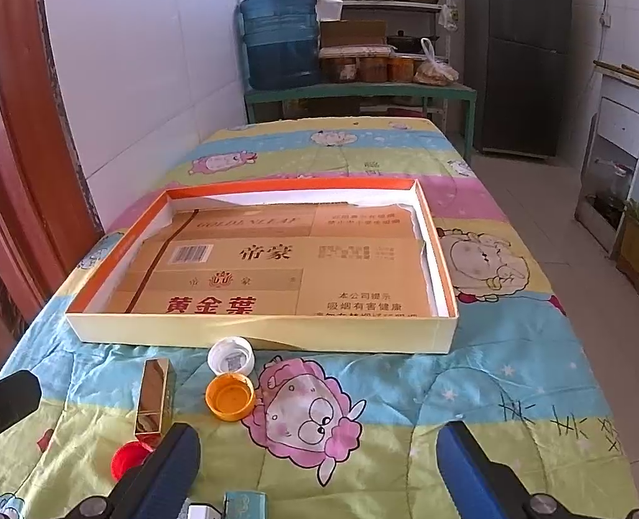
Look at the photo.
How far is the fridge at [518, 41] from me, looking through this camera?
It's about 1.760 m away.
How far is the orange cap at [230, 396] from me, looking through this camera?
It's about 0.224 m away.
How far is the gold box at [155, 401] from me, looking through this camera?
It's about 0.209 m away.
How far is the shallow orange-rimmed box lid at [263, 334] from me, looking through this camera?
It's about 0.250 m away.
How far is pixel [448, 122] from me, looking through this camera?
It's about 2.410 m away.
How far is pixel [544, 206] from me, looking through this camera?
It's about 1.613 m away.
